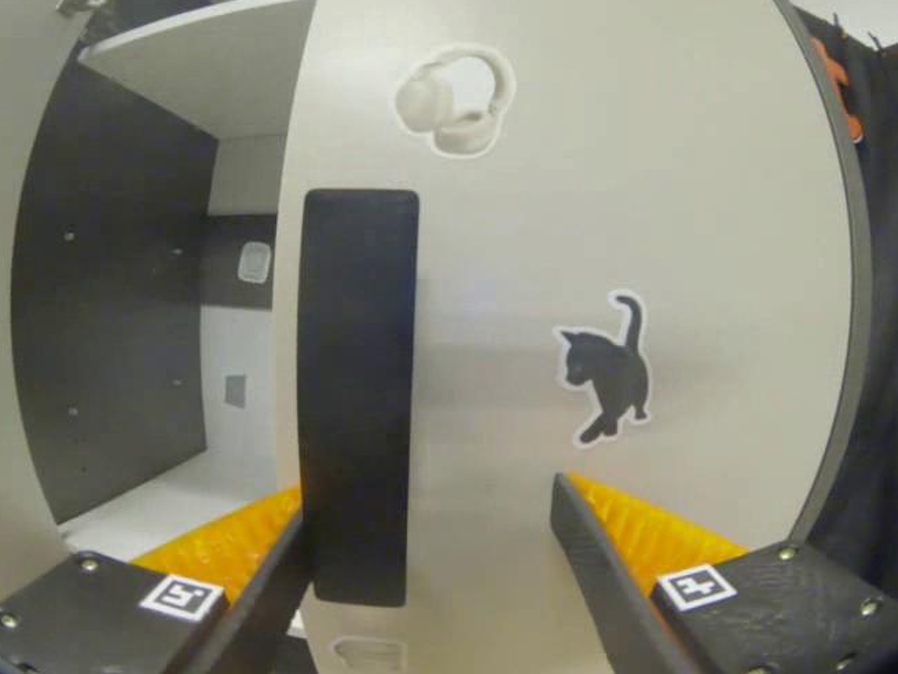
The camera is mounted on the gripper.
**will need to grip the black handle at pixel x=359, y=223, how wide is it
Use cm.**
2.9 cm

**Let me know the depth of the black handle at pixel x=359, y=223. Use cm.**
10.8 cm

